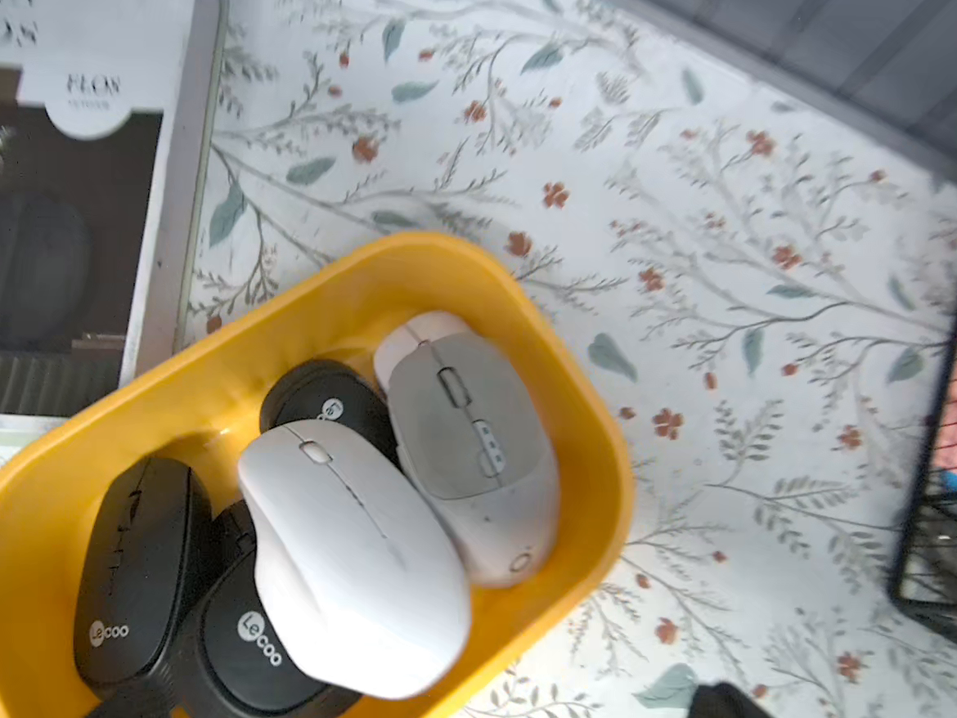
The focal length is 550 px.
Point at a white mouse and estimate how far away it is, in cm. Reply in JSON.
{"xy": [361, 585], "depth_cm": 18.5}
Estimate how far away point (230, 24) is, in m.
0.342
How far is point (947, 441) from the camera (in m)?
0.309
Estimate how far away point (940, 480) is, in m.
0.303
